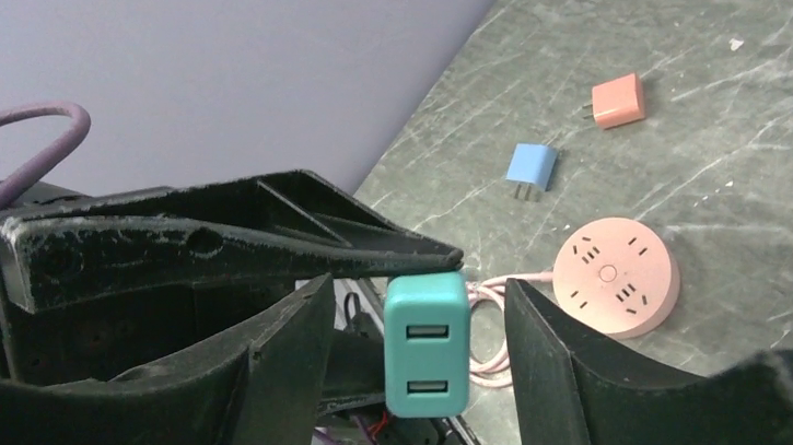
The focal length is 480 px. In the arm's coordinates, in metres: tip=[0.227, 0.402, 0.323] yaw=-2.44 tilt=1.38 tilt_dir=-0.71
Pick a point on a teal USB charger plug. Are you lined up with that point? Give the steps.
Teal USB charger plug: pixel (426, 311)
Going straight down, the gripper lands at: (421, 286)
Gap right in the image ≈ 0.007 m
Gap up in the image ≈ -0.010 m
Image right, in the arm's axes = (cos(yaw), sin(yaw)) = (cos(-2.44), sin(-2.44)) = (-0.764, -0.645)
Image up, in the arm's axes = (-sin(yaw), cos(yaw)) = (0.645, -0.764)
Move = gap right · image right + gap up · image up = 0.007 · (-0.764, -0.645) + (-0.010) · (0.645, -0.764) = (-0.012, 0.003) m
Goal = tip + move = (0.227, 0.402) + (-0.012, 0.003) = (0.215, 0.405) m
Distance to move = √((-0.012)² + 0.003²) = 0.012 m
Lined up (within 0.02 m)? 0.012 < 0.02, so yes
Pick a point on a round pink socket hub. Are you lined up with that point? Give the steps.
Round pink socket hub: pixel (616, 270)
Going straight down, the gripper lands at: (421, 286)
Gap right in the image ≈ -0.024 m (measured in the arm's xy plane; from this camera angle, the point appears right of the landing spot)
Gap up in the image ≈ 0.094 m
Image right, in the arm's axes = (cos(yaw), sin(yaw)) = (cos(-2.44), sin(-2.44)) = (-0.764, -0.645)
Image up, in the arm's axes = (-sin(yaw), cos(yaw)) = (0.645, -0.764)
Move = gap right · image right + gap up · image up = -0.024 · (-0.764, -0.645) + 0.094 · (0.645, -0.764) = (0.079, -0.056) m
Goal = tip + move = (0.227, 0.402) + (0.079, -0.056) = (0.306, 0.346) m
Distance to move = √(0.079² + (-0.056)²) = 0.097 m
Lined up (within 0.02 m)? 0.097 ≥ 0.02, so no
